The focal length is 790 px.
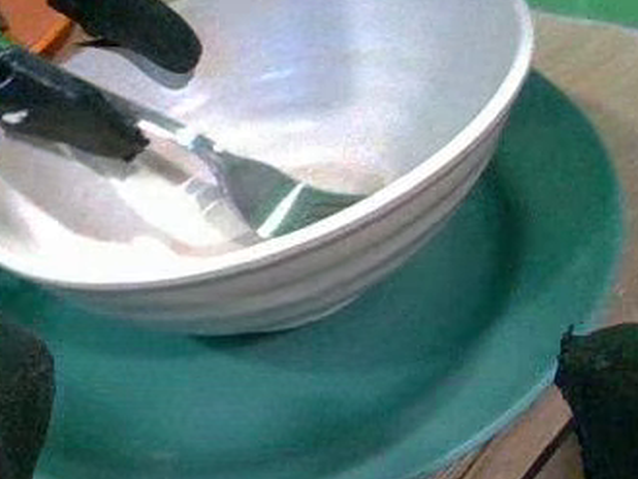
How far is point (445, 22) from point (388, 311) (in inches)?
3.56

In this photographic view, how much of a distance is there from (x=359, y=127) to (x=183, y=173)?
0.061 m

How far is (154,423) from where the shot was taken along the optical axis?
210mm

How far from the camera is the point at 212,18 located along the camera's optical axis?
27.1 cm

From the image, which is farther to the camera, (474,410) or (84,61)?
(84,61)

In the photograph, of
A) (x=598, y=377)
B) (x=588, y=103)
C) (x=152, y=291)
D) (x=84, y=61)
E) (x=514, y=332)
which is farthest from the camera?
(x=588, y=103)

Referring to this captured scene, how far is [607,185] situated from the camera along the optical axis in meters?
0.225

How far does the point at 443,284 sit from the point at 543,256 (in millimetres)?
28

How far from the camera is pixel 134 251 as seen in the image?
0.240 metres

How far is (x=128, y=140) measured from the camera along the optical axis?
9.45 inches

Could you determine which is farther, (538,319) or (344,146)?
(344,146)

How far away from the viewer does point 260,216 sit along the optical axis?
24.8cm

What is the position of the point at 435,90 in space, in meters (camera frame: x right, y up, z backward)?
(0.035, 0.046, -0.250)

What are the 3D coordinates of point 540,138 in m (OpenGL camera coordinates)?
(0.068, 0.031, -0.253)

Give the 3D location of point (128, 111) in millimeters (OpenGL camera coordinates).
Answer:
(-60, 40, -245)

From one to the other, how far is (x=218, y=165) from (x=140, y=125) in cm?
2.8

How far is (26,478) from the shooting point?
0.087 metres

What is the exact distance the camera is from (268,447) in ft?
0.649

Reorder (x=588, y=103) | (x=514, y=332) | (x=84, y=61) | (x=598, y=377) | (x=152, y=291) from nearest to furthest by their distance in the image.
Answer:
(x=598, y=377)
(x=152, y=291)
(x=514, y=332)
(x=84, y=61)
(x=588, y=103)

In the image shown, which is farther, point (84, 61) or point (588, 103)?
point (588, 103)

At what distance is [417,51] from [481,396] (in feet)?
0.397

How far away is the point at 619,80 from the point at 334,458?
20.7cm

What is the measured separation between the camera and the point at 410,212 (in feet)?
0.570
